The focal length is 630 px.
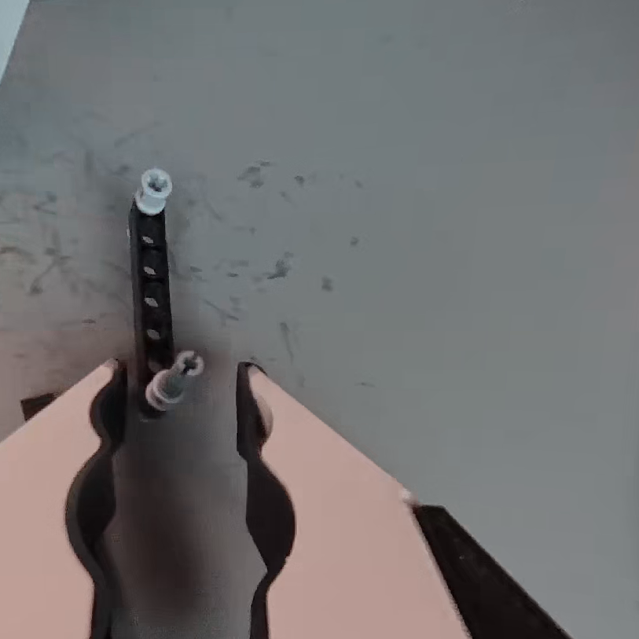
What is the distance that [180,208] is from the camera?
0.578 feet

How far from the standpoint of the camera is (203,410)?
0.519 ft

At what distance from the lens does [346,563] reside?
3.24 inches

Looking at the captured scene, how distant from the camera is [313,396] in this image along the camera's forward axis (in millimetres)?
172

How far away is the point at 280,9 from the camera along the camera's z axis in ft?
0.70

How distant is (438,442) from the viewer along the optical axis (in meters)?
0.18

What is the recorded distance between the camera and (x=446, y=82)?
229 mm

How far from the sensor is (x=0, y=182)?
6.22 inches
